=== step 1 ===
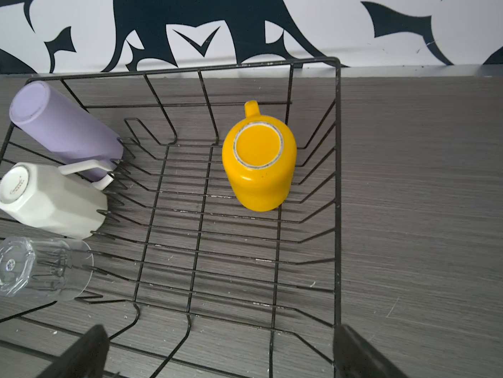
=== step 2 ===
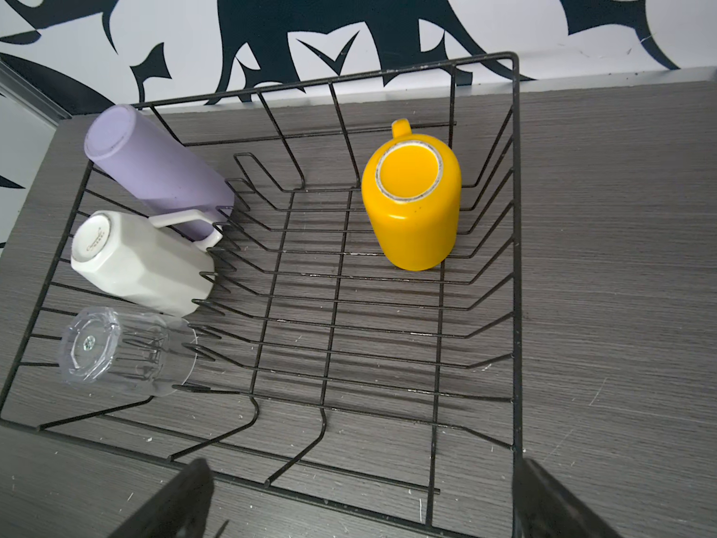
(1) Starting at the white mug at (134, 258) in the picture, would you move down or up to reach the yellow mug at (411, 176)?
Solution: up
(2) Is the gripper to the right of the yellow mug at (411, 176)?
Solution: no
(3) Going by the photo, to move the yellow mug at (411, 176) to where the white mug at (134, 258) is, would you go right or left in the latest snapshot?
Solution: left
